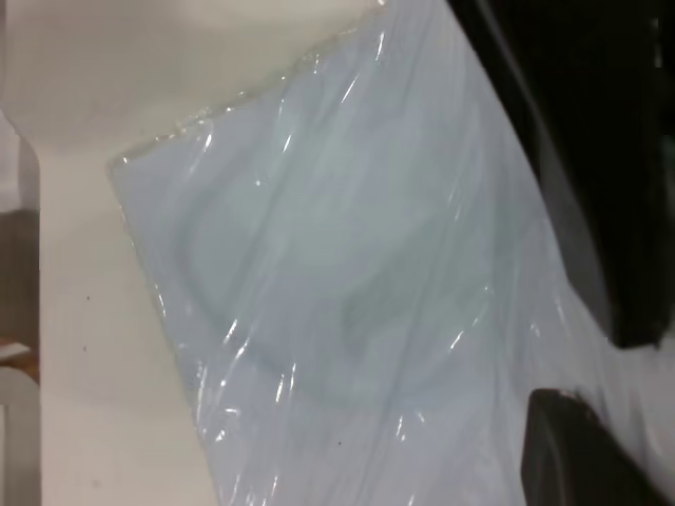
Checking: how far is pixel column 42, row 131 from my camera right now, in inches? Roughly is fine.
Approx. 15 inches

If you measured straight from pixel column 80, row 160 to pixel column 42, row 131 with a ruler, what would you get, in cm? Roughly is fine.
Approx. 4 centimetres

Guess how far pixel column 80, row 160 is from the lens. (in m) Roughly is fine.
Approx. 0.36 metres

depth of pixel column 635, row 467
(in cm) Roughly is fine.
Approx. 12 centimetres

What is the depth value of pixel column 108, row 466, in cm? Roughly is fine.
Approx. 29 centimetres

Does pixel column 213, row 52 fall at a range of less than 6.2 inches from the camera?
Nope

